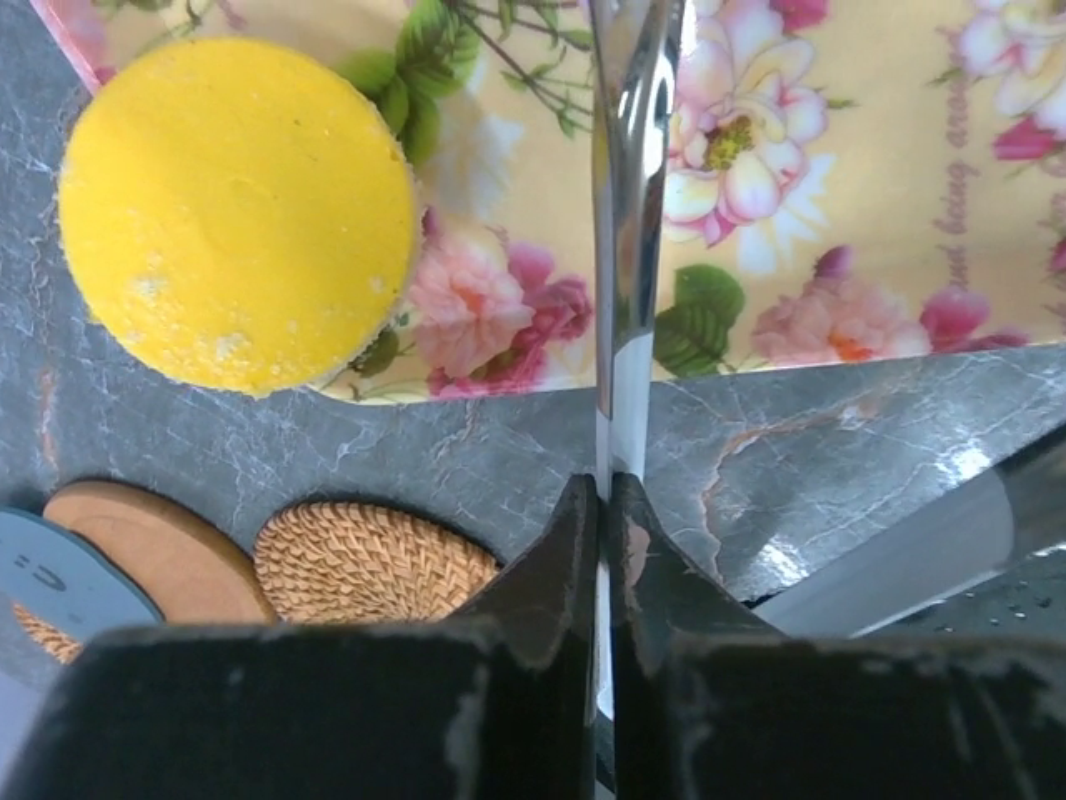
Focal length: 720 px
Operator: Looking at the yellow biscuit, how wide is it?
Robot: About 5.4 centimetres.
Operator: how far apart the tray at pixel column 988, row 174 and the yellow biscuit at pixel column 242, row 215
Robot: About 11.7 centimetres.
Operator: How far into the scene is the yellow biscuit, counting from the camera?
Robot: About 11.1 centimetres.
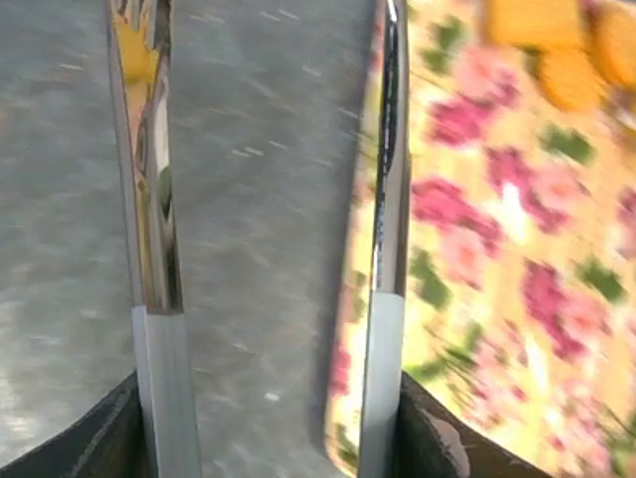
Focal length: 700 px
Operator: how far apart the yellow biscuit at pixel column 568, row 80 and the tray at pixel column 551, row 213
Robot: About 7.7 centimetres.
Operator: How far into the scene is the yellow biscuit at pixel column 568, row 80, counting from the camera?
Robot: About 40.5 centimetres.
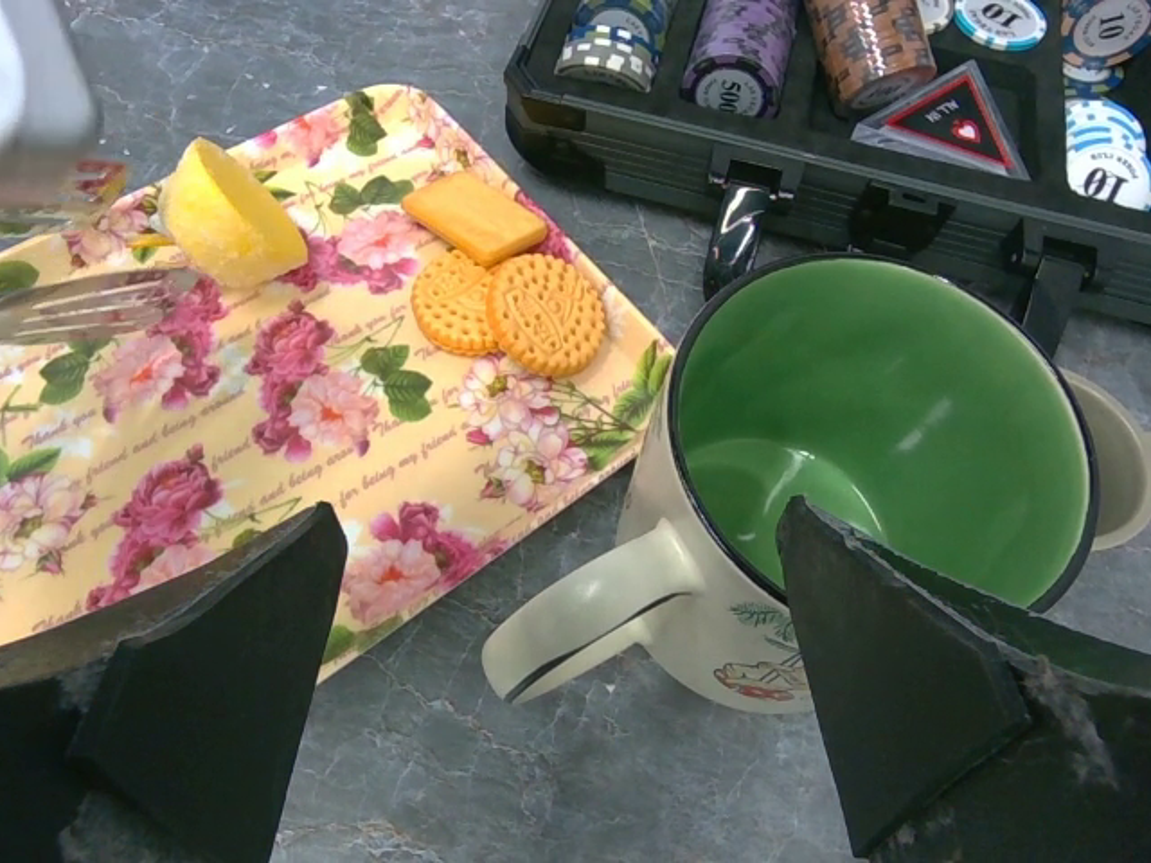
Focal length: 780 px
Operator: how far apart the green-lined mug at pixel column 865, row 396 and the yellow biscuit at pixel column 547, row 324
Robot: About 11.5 centimetres.
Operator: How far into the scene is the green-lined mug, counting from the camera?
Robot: About 24.0 centimetres.
